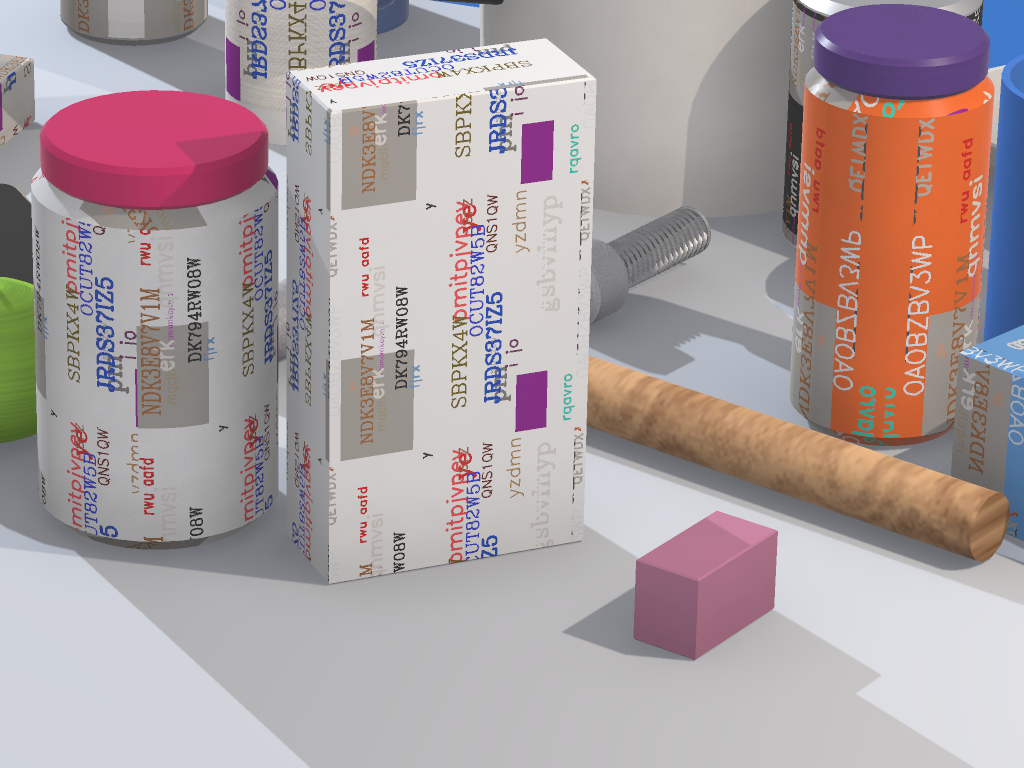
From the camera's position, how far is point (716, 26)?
5.924ft

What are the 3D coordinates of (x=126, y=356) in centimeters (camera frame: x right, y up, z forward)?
(-12.9, 0.9, 152.1)

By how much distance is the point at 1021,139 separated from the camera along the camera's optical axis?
1654 mm

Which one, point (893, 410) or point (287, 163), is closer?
point (287, 163)

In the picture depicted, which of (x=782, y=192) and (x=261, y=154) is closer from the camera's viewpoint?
(x=261, y=154)

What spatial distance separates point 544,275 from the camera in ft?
4.987

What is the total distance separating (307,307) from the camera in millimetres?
1513

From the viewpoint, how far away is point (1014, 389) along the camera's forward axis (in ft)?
5.112

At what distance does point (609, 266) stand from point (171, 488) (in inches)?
9.98

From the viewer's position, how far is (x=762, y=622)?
151.6 cm

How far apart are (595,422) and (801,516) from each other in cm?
9.2

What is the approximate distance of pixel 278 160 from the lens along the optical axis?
1.890m

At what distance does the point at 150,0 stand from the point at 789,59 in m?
0.326

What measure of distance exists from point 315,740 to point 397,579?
0.381ft

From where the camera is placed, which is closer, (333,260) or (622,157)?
(333,260)

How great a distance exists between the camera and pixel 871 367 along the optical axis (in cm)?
162.7

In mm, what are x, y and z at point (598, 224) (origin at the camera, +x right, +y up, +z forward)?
(35, 64, 1833)

